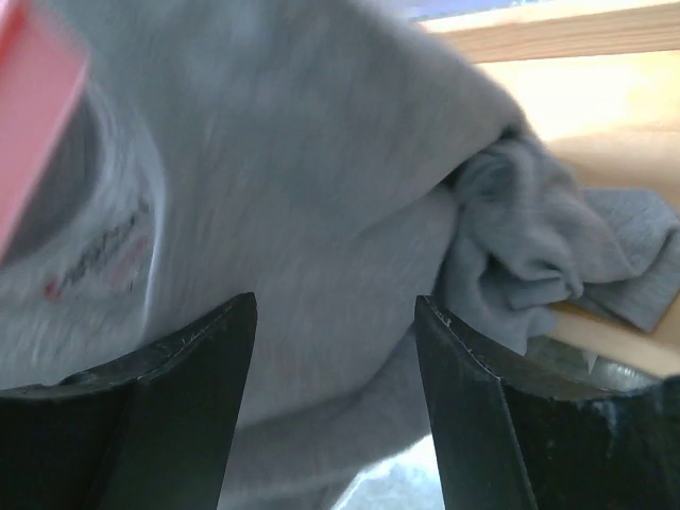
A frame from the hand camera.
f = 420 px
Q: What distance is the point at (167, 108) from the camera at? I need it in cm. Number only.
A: 11.7
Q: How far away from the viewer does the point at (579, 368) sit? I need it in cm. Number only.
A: 27.9
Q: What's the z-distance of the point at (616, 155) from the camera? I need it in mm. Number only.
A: 295
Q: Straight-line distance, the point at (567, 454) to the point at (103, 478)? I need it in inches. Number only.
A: 2.6
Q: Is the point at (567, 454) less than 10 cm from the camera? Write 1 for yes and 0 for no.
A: 1
